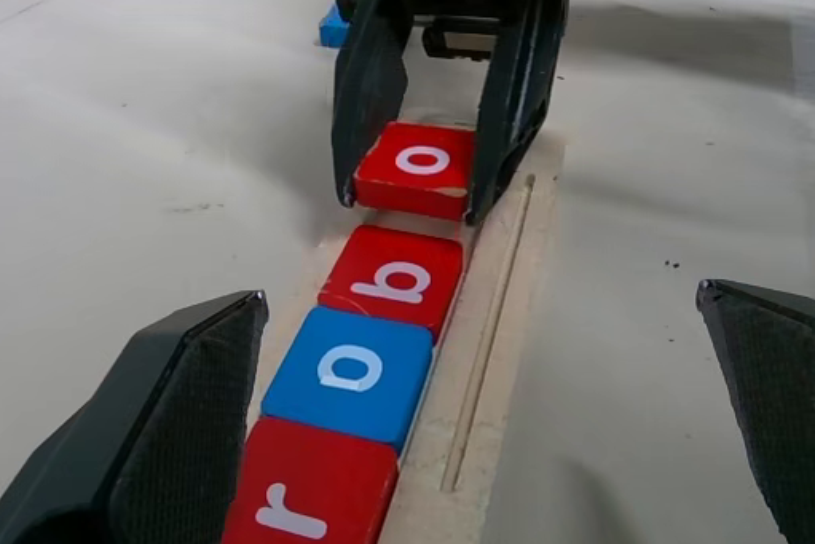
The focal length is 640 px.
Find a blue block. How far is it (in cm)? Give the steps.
Pixel: (353, 372)
Opposite edges: (287, 355), (419, 392)
Apparent size = √((419 - 287)² + (392 - 355)²) = 137 px
True size ≈ 2.8 cm
Depth = focal length × true size / apparent size = 640 × 2.8 / 137 = 13.1 cm
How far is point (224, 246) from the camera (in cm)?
16.5
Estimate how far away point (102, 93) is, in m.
0.23
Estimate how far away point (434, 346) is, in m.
0.13
